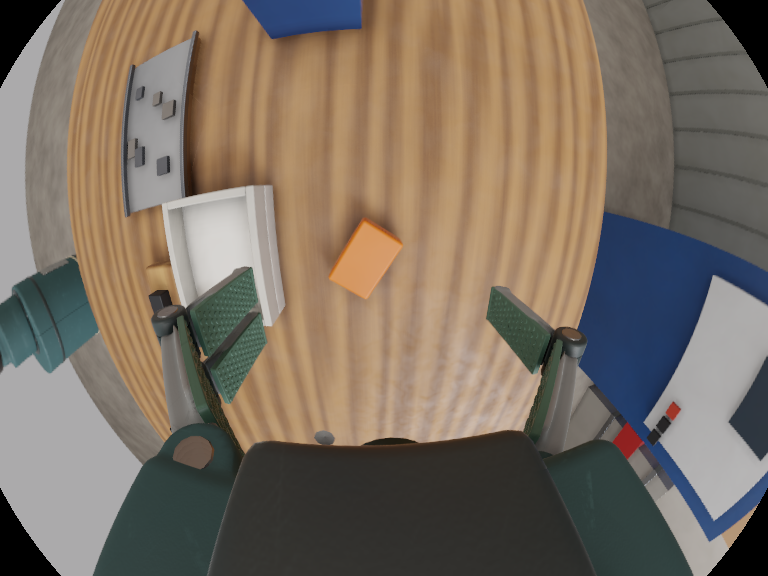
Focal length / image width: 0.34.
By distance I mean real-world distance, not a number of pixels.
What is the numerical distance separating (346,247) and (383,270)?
0.181ft

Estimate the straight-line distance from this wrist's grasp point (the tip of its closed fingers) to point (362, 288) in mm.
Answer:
165

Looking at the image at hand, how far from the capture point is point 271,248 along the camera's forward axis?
0.322m

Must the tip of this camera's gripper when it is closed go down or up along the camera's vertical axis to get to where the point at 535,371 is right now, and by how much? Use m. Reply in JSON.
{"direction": "down", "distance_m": 0.033}

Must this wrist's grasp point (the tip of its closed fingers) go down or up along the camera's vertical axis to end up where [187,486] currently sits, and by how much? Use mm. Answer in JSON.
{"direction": "down", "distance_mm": 24}

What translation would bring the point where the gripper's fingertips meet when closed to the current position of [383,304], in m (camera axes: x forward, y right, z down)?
(0.213, 0.006, 0.012)

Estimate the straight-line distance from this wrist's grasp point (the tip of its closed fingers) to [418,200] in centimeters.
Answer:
21.1

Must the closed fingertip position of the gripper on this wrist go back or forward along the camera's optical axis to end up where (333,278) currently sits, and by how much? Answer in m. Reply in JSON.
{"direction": "forward", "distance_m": 0.156}

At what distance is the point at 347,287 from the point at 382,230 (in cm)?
8.6

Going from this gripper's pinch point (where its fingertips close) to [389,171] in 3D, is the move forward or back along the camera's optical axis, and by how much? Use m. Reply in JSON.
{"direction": "forward", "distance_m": 0.142}

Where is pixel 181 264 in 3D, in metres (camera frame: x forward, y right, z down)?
(0.291, -0.286, -0.033)

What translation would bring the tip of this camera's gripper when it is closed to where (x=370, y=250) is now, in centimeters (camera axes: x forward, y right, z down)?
(14.5, -1.0, -5.9)

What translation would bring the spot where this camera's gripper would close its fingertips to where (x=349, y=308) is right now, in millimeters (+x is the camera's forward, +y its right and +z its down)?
(212, -45, 19)

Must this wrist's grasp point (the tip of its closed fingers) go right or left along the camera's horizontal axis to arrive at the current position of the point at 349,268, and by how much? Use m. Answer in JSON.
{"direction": "left", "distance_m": 0.037}

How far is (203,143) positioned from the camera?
277 millimetres

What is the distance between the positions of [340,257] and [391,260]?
0.064 meters

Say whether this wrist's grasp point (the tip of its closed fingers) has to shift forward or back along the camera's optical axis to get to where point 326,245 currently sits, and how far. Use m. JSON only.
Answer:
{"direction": "forward", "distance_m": 0.174}

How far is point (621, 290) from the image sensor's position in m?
0.916

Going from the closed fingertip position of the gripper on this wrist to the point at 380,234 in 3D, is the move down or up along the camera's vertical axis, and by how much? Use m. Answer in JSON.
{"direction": "up", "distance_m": 0.077}

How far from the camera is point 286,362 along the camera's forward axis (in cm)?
42.1
